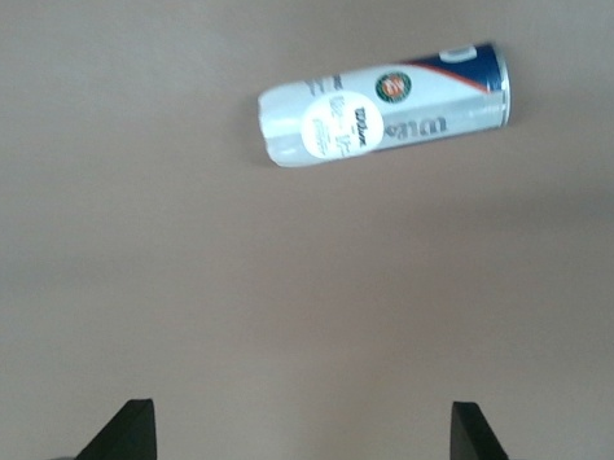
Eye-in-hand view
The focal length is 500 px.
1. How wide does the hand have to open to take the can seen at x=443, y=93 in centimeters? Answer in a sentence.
To fit around the can seen at x=443, y=93, the fingers should spread 6.9 cm.
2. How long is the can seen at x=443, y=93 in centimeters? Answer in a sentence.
The object referred to as the can seen at x=443, y=93 is roughly 20.9 cm long.
